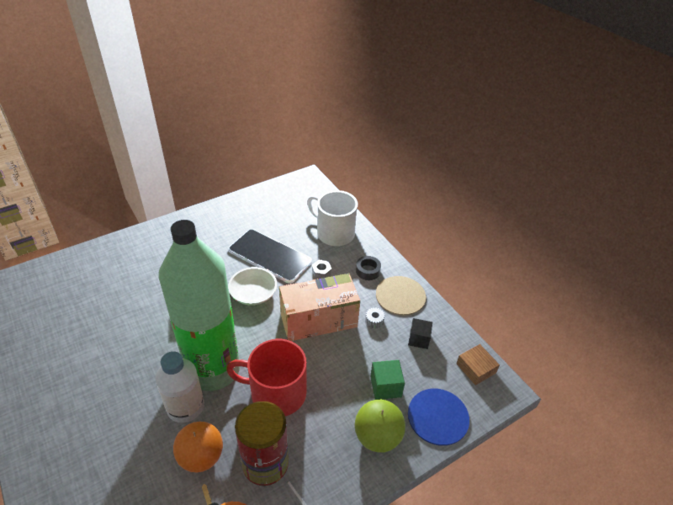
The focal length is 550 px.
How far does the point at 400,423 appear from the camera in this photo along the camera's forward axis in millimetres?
788

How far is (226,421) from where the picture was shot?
842mm

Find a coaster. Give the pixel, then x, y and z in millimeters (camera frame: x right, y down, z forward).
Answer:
(438, 417), at (158, 254, 856)

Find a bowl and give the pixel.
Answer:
(252, 285)

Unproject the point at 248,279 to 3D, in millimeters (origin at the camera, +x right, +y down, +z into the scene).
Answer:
(-165, 51, 1039)

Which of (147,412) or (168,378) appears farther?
(147,412)

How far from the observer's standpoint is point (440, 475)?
5.177ft

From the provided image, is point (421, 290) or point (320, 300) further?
point (421, 290)

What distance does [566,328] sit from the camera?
1.97 meters

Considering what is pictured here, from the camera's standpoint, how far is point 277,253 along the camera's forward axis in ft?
3.57

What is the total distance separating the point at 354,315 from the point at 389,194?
1581 millimetres

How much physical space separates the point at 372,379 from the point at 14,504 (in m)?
0.53

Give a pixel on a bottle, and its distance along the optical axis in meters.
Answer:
(179,388), 0.779 meters

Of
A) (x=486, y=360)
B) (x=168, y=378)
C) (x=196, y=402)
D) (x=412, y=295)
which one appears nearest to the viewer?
(x=168, y=378)

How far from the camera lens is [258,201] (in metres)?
1.21

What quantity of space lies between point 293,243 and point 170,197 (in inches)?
41.30

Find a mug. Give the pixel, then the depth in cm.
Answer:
(331, 224), 108.0 cm

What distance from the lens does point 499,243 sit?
89.37 inches

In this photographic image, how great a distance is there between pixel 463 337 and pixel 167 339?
51.2 cm

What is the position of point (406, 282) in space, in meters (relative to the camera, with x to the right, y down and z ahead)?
(0.134, 0.057, 1.052)

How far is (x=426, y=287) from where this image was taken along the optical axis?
3.446 feet
